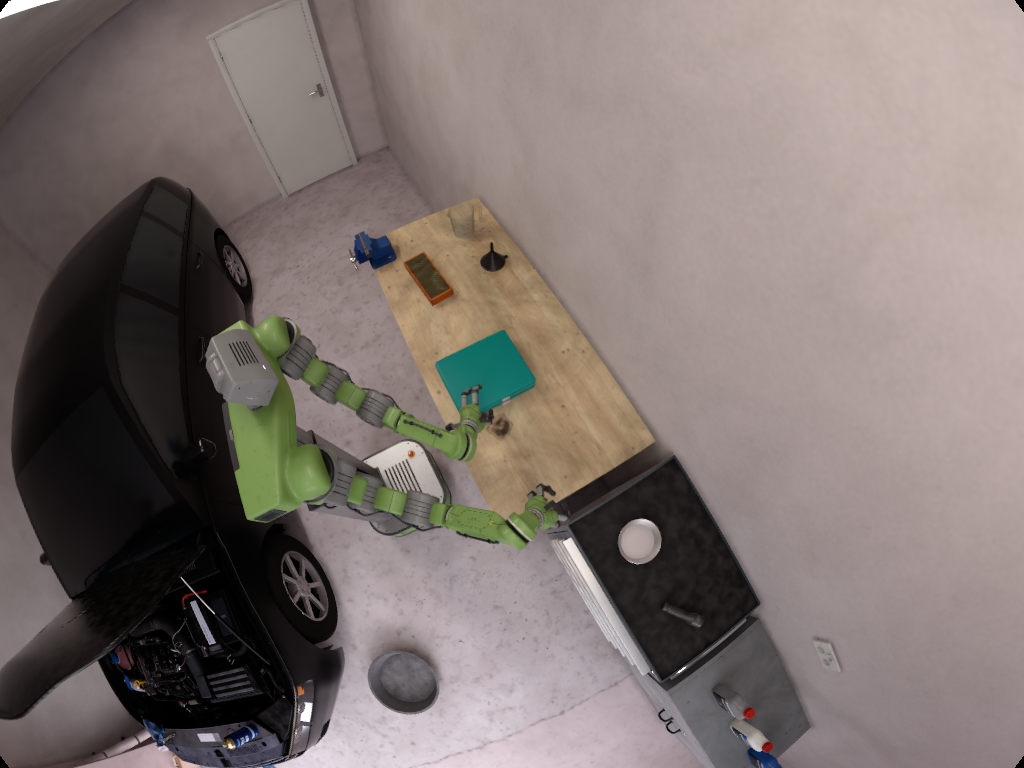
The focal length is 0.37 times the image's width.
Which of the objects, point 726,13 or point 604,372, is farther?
point 604,372

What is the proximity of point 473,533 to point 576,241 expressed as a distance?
37.82 inches

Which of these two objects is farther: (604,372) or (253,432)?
(604,372)

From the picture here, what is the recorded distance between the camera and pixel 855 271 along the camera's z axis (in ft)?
1.337

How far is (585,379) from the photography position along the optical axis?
4.722 ft

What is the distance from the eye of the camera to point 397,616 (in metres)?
1.845

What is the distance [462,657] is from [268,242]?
12.500 ft

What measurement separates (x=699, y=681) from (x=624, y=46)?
6.204ft

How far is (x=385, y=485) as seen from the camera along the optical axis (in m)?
1.905

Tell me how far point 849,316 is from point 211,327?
107.49 inches

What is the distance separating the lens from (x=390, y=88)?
2.330 m

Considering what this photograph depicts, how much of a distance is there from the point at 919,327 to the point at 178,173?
4.817m

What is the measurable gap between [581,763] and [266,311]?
3.977 meters

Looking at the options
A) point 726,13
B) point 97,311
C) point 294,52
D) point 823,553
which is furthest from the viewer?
point 294,52

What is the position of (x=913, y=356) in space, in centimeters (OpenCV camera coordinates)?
(61.9, -4.2, 35.1)

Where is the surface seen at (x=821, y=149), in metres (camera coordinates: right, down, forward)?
(0.462, -0.350, 0.358)

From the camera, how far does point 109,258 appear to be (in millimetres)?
1143

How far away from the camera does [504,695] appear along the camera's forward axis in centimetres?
165.8

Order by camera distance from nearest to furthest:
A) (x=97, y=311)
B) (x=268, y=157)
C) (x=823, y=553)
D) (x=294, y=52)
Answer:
(x=823, y=553), (x=97, y=311), (x=294, y=52), (x=268, y=157)

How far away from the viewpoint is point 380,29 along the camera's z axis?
1775mm

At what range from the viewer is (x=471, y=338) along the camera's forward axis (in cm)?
151.2

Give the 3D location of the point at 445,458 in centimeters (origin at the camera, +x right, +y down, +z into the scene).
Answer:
(-39.7, 44.5, 222.5)
